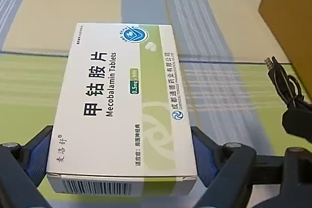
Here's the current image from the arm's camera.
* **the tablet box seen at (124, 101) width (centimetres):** 6.8
